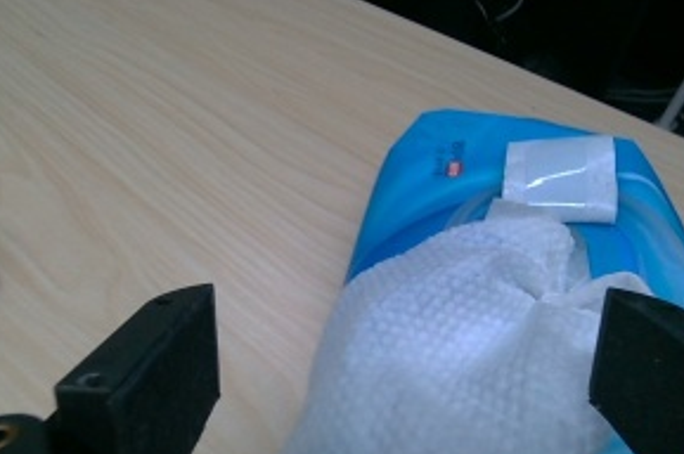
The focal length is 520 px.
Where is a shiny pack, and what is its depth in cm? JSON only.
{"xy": [528, 180], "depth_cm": 18.0}
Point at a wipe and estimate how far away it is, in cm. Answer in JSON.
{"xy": [446, 407], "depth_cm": 11.4}
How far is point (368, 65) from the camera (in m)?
0.39
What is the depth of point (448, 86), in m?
0.38
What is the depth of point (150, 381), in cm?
7.1
